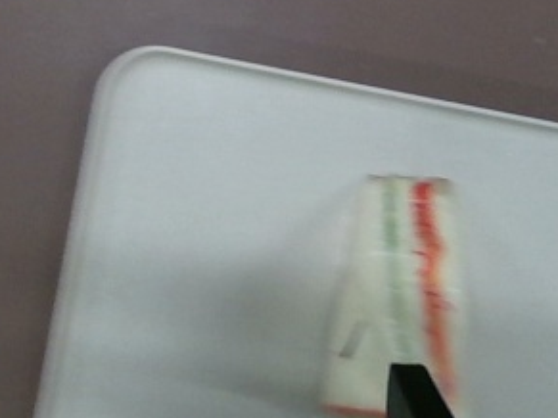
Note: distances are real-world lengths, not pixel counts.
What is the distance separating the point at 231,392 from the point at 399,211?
0.144 metres

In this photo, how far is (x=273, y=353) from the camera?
44.5 centimetres

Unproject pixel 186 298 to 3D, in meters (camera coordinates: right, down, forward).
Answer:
(-0.054, 0.051, 0.439)

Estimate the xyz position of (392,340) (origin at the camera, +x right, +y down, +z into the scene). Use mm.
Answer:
(64, 74, 442)

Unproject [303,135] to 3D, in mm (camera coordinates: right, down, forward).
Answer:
(14, -43, 434)

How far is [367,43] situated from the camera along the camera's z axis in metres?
0.432

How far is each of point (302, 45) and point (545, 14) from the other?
0.144 m

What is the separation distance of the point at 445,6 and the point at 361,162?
104 mm

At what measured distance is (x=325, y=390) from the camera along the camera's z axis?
44.9cm

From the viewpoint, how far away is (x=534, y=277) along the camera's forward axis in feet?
1.477

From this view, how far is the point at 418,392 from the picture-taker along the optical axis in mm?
137

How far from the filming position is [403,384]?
0.141 m

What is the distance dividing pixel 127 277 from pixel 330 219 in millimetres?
123

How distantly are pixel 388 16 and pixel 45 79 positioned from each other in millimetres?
205

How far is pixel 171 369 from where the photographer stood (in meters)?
0.442

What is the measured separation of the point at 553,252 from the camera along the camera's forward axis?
0.449 meters

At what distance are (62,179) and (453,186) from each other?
229 mm

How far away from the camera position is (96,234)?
0.432 metres
